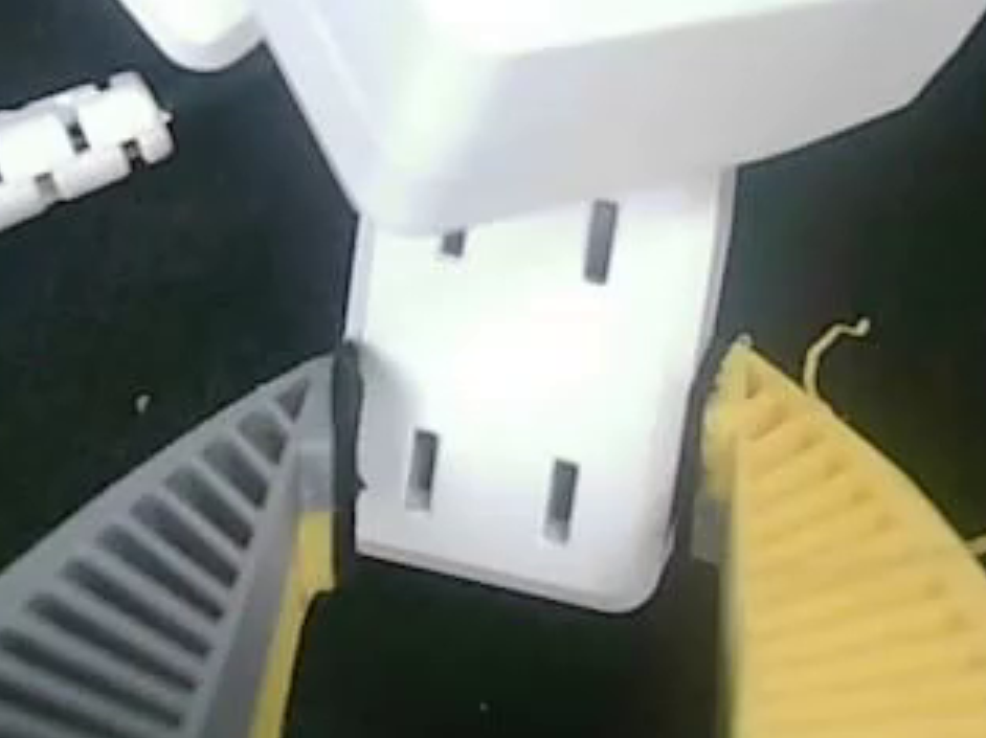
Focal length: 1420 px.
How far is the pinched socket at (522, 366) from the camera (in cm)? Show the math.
Physical size ≈ 3.3 cm
Edges: (347, 334), (693, 398)
Apparent size = √((693 - 347)² + (398 - 334)²) = 352 px
Depth = focal length · physical size / apparent size = 1420 · 3.3 / 352 = 13.3 cm
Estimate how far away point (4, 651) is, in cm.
9.3
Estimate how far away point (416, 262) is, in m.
0.136
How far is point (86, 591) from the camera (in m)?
0.100
